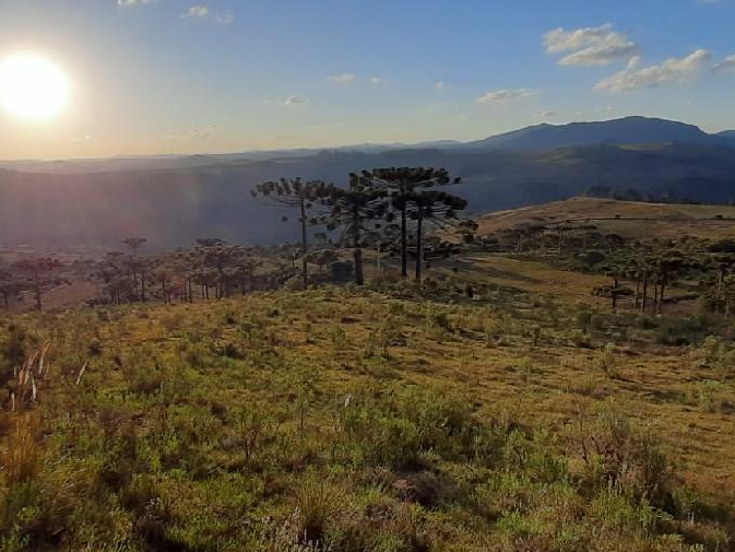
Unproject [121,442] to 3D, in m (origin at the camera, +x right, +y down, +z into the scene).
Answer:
(-2.78, 1.87, 6.41)

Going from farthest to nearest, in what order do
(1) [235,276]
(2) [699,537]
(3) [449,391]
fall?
(1) [235,276] > (3) [449,391] > (2) [699,537]

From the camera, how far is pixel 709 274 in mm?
54363

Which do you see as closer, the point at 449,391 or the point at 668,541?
the point at 668,541

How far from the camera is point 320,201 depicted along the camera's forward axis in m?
44.1

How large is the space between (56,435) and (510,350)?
12516 millimetres

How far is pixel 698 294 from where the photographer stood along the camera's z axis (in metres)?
44.8

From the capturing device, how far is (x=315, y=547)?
4444 mm

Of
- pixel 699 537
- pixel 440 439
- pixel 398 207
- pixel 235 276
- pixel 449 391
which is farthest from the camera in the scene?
pixel 235 276

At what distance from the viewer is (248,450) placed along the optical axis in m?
6.73

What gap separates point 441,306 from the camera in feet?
84.0

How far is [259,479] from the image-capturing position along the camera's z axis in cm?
600

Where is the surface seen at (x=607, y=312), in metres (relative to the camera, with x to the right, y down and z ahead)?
(10.59, 1.60, 26.21)

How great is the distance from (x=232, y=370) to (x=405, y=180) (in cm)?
2797

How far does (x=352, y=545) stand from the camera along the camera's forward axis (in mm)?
4583

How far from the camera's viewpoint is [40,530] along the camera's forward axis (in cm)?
443

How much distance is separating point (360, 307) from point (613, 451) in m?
17.0

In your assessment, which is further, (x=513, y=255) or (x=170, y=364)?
(x=513, y=255)

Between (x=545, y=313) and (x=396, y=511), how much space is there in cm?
2082

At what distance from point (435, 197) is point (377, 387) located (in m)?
28.0

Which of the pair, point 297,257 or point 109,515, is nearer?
point 109,515

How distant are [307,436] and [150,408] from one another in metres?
2.57

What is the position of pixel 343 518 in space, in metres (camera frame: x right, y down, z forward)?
(-0.21, 2.07, 4.95)
